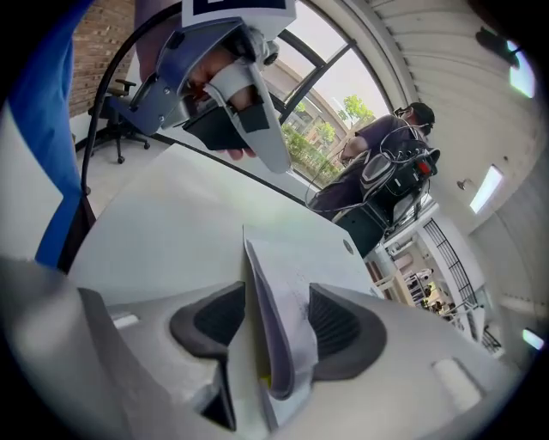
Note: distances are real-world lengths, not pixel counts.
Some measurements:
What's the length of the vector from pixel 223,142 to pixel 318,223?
The segment joining pixel 223,142 and pixel 318,223 has a length of 29.5 centimetres.
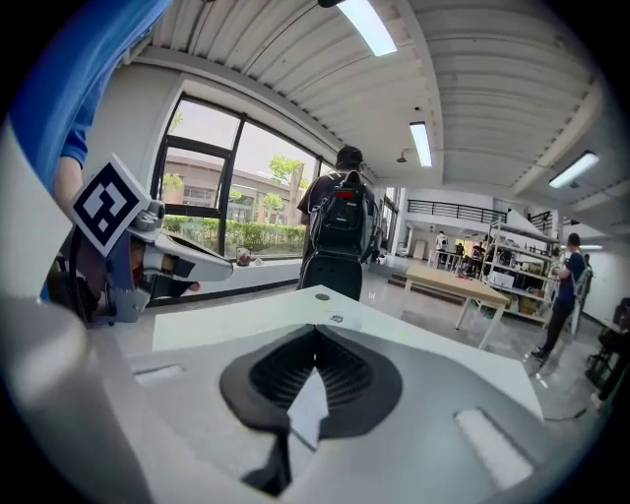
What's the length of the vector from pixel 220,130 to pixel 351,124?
The segment joining pixel 220,130 and pixel 351,124 has a length of 209.3 centimetres.
